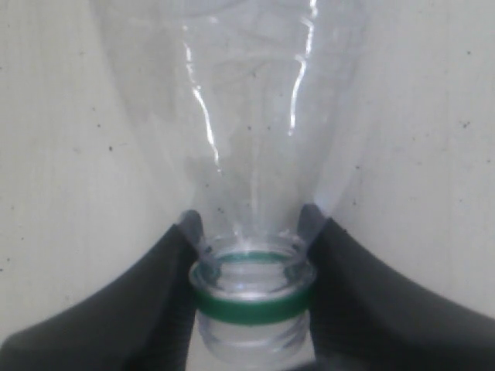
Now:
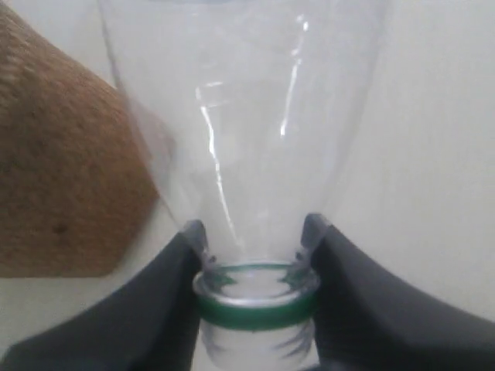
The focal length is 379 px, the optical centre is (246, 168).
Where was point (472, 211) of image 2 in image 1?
out of view
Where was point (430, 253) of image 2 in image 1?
out of view
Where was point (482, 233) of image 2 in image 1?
out of view
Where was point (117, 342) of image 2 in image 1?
on the gripper
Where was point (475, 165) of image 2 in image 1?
out of view
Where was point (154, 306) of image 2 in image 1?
on the gripper
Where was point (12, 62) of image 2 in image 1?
out of view
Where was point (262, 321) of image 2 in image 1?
moved
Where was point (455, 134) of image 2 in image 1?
out of view
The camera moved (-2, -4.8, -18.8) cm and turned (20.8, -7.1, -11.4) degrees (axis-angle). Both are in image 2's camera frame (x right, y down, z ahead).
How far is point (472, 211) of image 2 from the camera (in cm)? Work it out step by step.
Same point in image 1: out of view, so can't triangulate
Estimated depth ≈ 28.0 cm
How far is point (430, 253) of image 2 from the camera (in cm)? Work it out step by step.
Same point in image 1: out of view, so can't triangulate
Estimated depth ≈ 28.1 cm
